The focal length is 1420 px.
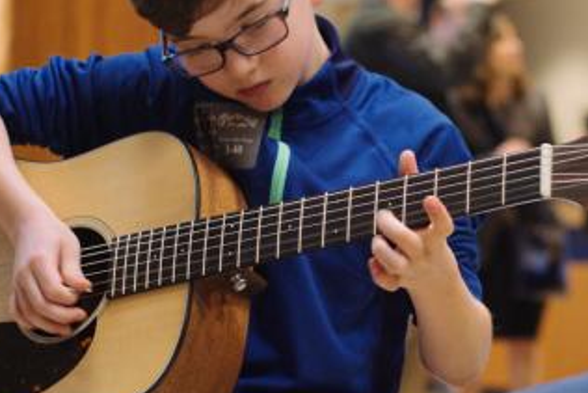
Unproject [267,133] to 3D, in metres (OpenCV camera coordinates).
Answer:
(-0.04, -0.09, 1.98)

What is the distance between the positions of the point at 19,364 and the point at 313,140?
0.51 metres

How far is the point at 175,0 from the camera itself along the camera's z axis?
1.88 m

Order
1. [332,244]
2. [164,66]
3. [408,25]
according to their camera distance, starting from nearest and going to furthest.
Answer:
[332,244] < [164,66] < [408,25]

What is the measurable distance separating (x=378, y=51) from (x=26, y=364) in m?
3.06

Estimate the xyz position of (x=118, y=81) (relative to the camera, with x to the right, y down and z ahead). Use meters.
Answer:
(-0.26, -0.17, 2.12)

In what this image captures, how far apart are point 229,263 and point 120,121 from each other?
0.43 m

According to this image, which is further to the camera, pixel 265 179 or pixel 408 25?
pixel 408 25

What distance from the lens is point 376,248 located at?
1675 millimetres

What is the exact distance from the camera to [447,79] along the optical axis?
4946mm

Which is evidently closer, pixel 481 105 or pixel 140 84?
pixel 140 84

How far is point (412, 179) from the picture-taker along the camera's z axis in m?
1.70

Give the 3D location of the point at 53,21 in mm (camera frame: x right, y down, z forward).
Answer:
(-507, -368, 2991)

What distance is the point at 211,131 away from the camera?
200cm

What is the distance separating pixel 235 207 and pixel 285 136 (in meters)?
0.16

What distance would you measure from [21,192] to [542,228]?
3791 millimetres

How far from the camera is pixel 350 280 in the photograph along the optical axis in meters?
1.92

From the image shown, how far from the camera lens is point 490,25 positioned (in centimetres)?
548

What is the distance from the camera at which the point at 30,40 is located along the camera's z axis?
300 cm

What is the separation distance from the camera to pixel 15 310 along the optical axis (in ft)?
6.33

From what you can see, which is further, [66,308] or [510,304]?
[510,304]

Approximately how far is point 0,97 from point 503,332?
3839 millimetres

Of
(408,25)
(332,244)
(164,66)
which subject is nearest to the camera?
(332,244)
